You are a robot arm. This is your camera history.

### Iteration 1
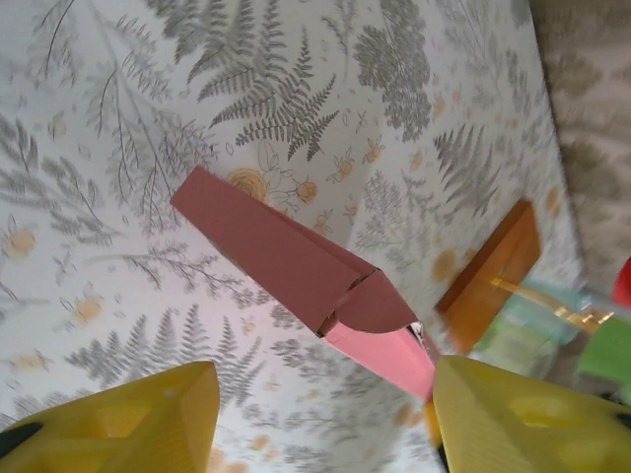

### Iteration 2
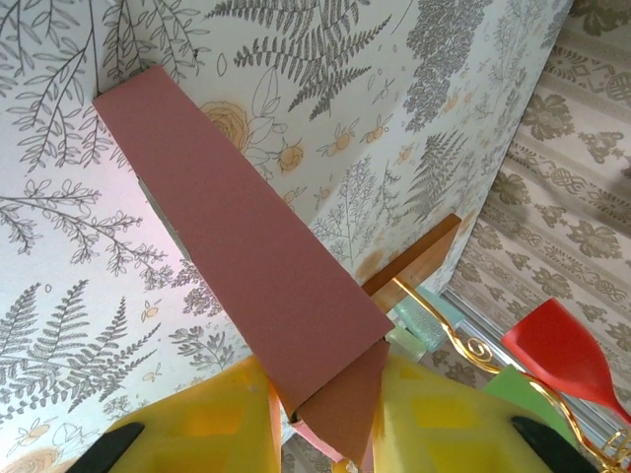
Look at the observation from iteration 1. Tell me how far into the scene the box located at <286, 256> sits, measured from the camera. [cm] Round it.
16 cm
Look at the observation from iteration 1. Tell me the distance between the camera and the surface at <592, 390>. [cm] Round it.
34 cm
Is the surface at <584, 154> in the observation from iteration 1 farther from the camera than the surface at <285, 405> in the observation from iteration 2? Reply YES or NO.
YES
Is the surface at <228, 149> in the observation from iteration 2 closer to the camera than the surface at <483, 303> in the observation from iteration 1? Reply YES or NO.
YES
